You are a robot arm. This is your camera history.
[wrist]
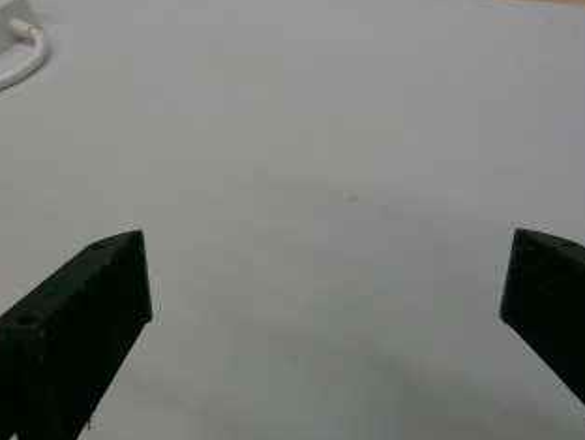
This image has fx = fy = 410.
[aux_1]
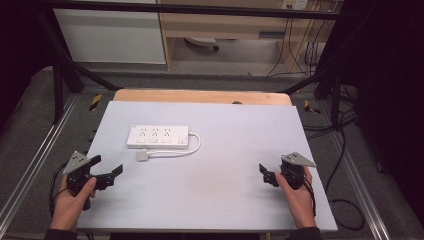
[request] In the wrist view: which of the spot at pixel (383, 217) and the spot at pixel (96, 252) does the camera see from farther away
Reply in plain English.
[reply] Measured from the camera, the farther of the spot at pixel (383, 217) and the spot at pixel (96, 252) is the spot at pixel (383, 217).
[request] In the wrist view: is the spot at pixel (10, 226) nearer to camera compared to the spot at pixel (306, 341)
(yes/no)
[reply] no
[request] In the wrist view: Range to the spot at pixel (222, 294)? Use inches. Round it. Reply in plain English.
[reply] The spot at pixel (222, 294) lies at roughly 6 in from the camera.
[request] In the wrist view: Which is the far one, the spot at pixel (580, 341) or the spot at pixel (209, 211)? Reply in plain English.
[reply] Between the spot at pixel (580, 341) and the spot at pixel (209, 211), the greater distance from the camera belongs to the spot at pixel (209, 211).
